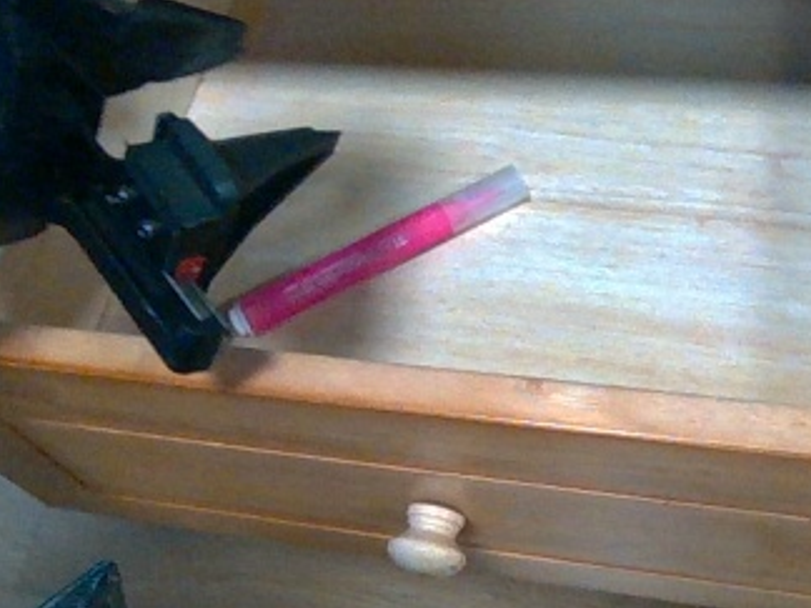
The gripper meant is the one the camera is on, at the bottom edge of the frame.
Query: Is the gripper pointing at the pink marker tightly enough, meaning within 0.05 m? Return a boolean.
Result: False
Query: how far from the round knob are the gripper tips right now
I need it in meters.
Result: Approximately 0.205 m.
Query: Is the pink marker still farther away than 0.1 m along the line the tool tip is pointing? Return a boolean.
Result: True
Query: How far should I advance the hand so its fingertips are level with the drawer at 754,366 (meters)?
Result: Approximately 0.237 m.
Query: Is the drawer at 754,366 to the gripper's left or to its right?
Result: Right.
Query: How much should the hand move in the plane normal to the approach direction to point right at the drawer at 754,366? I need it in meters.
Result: Right by 0.107 m, then down by 0.112 m.
